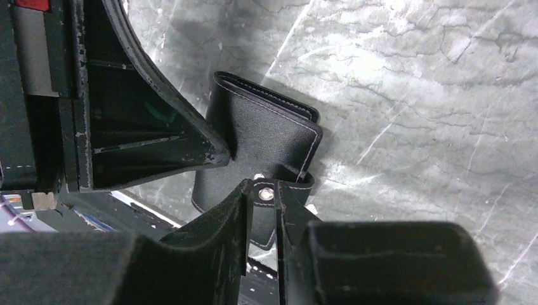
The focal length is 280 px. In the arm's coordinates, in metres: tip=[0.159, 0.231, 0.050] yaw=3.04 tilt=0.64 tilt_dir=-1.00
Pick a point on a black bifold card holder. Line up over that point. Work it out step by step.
Black bifold card holder: at (268, 127)
Going straight down, the gripper lands at: (281, 168)
Error right in the picture ~ -0.009 m
Error up in the picture ~ 0.025 m
Picture right, in the arm's axes = (cos(yaw), sin(yaw)) = (cos(3.04), sin(3.04)) = (-0.995, 0.101)
Picture up, in the arm's axes = (-sin(yaw), cos(yaw)) = (-0.101, -0.995)
Move = error right * picture right + error up * picture up = -0.009 * (-0.995, 0.101) + 0.025 * (-0.101, -0.995) = (0.006, -0.026) m
New position = tip + move = (0.159, 0.231) + (0.006, -0.026) = (0.165, 0.205) m
Distance to move = sqrt(0.006**2 + (-0.026)**2) = 0.027 m
Lined up before moving (within 0.02 m)? 0.027 >= 0.02, so no
